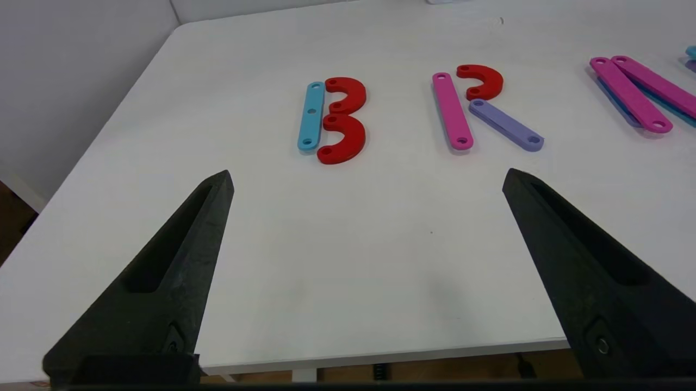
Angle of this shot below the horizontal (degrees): 48°
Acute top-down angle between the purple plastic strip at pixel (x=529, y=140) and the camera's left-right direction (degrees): 61°
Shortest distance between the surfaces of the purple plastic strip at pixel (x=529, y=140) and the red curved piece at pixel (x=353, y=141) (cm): 10.4 cm
